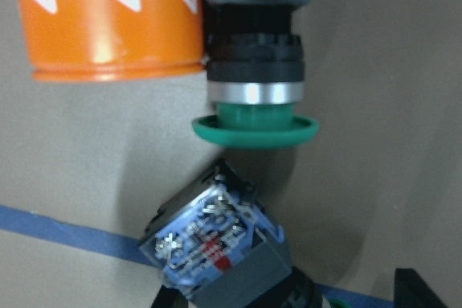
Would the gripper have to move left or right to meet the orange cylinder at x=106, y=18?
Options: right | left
left
